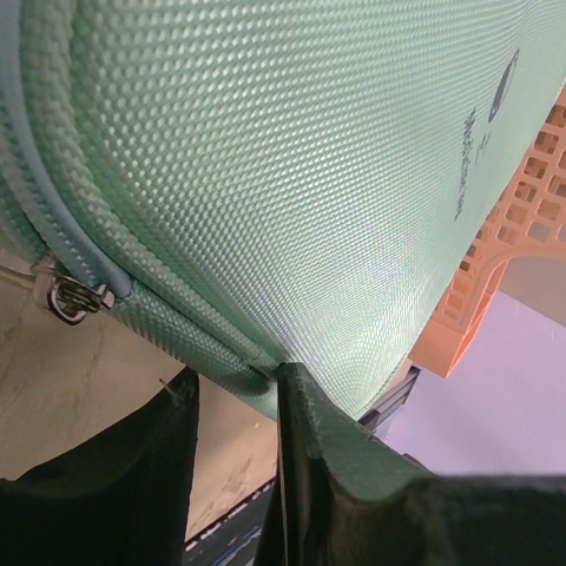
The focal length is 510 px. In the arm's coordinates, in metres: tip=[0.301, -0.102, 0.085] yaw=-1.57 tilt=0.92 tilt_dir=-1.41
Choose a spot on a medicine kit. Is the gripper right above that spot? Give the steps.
Medicine kit: pixel (262, 153)
Going straight down, the gripper lands at: (247, 373)
Gap right in the image: about -0.001 m
Gap up in the image: about 0.071 m
Image right, in the arm's axes = (cos(yaw), sin(yaw)) = (cos(-1.57), sin(-1.57)) = (0.001, -1.000)
Image up, in the arm's axes = (-sin(yaw), cos(yaw)) = (1.000, 0.001)
Move = gap right * image right + gap up * image up = -0.001 * (0.001, -1.000) + 0.071 * (1.000, 0.001) = (0.071, 0.001) m
Target = tip + move = (0.301, -0.102) + (0.071, 0.001) = (0.372, -0.101) m
Distance to move = sqrt(0.071^2 + 0.001^2) = 0.071 m
Lined up (within 0.02 m)? 0.071 >= 0.02, so no
